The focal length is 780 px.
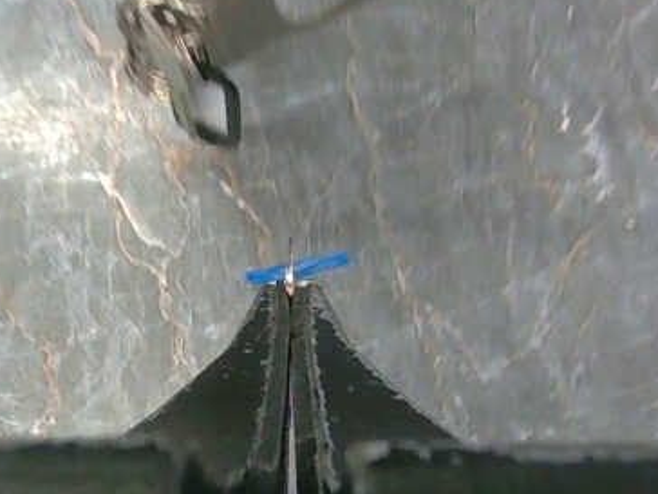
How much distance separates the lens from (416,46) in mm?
307

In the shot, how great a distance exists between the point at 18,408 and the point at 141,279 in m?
0.062

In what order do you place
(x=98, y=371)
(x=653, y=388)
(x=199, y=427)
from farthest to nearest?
(x=653, y=388)
(x=98, y=371)
(x=199, y=427)

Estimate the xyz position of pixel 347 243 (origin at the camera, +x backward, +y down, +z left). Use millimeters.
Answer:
(-296, -2, -7)

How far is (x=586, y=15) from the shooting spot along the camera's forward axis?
0.316 metres

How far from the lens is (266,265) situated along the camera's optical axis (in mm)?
292

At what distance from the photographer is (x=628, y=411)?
302 mm

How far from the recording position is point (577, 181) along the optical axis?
1.012ft

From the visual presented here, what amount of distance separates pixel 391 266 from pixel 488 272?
0.124ft

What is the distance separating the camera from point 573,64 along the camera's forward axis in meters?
0.313

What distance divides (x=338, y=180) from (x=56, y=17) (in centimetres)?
12.5

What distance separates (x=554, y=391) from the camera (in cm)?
29.9

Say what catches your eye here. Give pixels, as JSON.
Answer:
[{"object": "blue-tagged key", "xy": [295, 266]}]

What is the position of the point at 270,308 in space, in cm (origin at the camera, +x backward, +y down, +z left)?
(-12.8, 1.0, 1.0)

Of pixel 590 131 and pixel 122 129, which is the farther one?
pixel 590 131

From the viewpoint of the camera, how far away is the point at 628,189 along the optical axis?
0.310m

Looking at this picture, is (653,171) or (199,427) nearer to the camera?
(199,427)

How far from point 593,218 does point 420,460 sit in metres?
0.292
